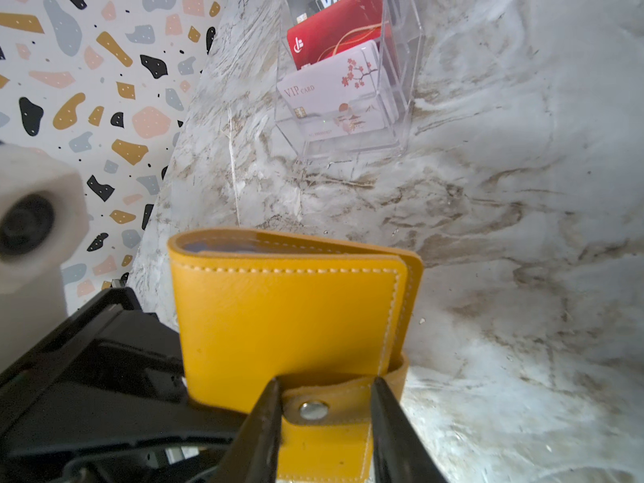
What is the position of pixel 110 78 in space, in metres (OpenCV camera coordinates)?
(-0.357, -0.259, 0.463)

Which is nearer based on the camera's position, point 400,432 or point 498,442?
point 400,432

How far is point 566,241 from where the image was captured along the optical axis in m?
0.133

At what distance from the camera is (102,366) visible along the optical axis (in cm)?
11.6

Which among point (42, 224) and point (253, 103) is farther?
point (253, 103)

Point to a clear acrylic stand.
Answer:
(402, 83)

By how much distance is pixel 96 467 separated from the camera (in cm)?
9.6

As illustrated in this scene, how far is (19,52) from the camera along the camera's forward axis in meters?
0.395

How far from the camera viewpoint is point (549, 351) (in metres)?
0.130

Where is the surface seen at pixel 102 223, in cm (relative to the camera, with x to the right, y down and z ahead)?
(-42.2, -3.3, 53.0)

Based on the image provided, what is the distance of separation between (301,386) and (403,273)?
49mm

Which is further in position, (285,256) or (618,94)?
(618,94)

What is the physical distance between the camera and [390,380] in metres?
0.089

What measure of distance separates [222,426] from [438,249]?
0.472 ft

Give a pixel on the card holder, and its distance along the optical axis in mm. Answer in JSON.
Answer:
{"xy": [280, 318], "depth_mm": 80}

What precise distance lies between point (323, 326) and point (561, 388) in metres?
0.127

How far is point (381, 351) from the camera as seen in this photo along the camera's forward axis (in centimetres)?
8.3

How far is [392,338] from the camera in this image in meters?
0.082

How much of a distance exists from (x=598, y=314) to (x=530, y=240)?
0.135 feet
